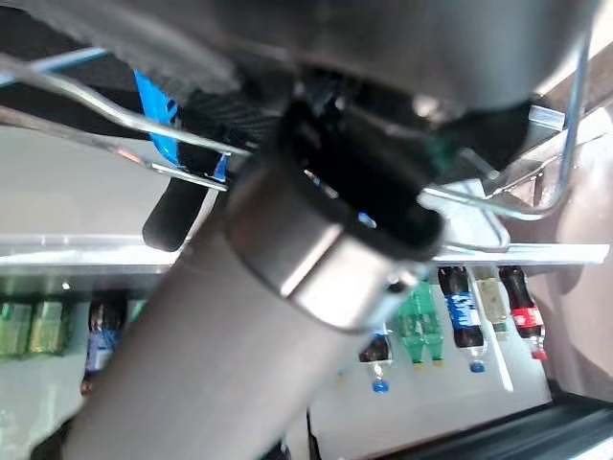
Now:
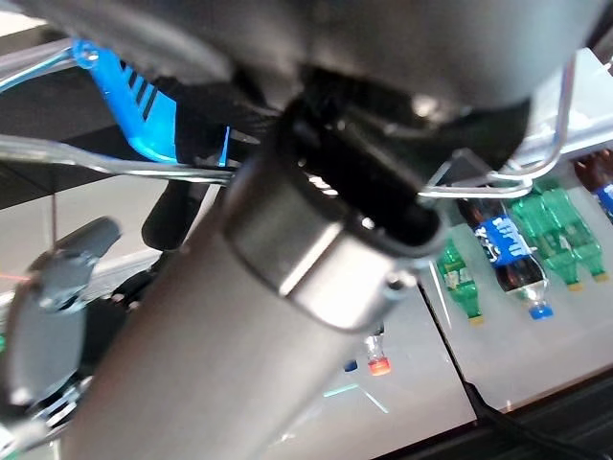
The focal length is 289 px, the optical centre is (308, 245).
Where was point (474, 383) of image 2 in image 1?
[317, 437]
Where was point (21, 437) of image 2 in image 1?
out of view
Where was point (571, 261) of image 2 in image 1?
[420, 343]
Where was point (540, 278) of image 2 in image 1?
[386, 357]
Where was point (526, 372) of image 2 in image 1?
[363, 433]
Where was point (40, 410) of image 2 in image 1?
out of view
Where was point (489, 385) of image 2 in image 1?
[329, 441]
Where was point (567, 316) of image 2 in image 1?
[407, 389]
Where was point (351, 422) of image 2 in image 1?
out of view
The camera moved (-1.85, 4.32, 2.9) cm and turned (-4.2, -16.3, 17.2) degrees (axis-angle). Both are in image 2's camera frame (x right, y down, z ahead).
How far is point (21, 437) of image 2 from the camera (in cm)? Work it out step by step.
Match in image 1: out of view, so can't triangulate
Depth ≈ 17.0 cm
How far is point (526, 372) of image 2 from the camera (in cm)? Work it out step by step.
Match in image 1: (363, 433)
Lens distortion: small
Without the rotation = (363, 433) rotated by (4.2, 16.3, -17.2) degrees = (507, 387)
Shift in x = 507 - 526 = -19 px
Pixels from centre = 507 - 308 = 199 px
Depth = (focal length * move right - pixels from centre * move ahead) / shift = (289 * (-1.85) - 199 * 2.9) / (-19) = (-534.65 - 577.1) / (-19) = -1111.75 / (-19) = 58.5 cm
